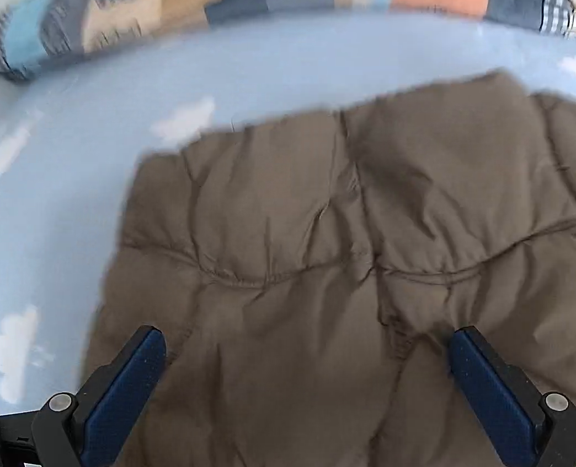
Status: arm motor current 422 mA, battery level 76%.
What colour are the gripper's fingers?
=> The gripper's fingers are dark blue.
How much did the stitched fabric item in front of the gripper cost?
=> The photo can't tell us what it cost.
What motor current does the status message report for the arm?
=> The reported arm motor current is 422 mA.
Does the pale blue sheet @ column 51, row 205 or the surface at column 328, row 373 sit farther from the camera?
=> pale blue sheet @ column 51, row 205
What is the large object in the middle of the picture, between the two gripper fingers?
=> A piece of stitched fabric, possibly clothing
